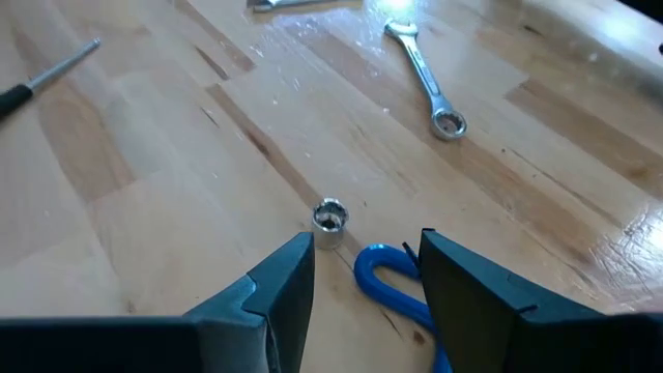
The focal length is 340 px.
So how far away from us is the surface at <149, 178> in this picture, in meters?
Close to 0.177 m.
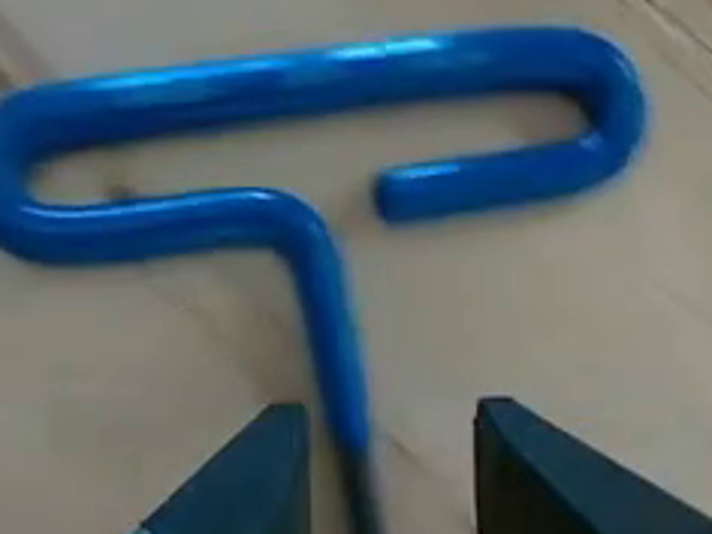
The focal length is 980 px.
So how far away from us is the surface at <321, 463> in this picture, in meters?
Close to 0.146 m.
